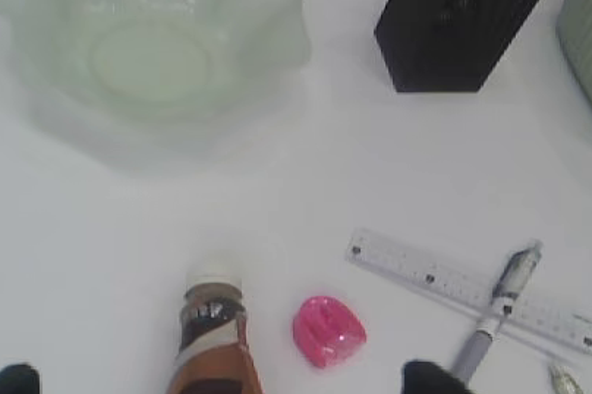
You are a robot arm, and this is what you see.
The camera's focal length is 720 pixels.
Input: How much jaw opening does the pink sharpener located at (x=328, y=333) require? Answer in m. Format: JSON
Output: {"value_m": 0.039}
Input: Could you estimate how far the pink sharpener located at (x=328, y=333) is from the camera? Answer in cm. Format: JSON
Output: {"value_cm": 42.3}
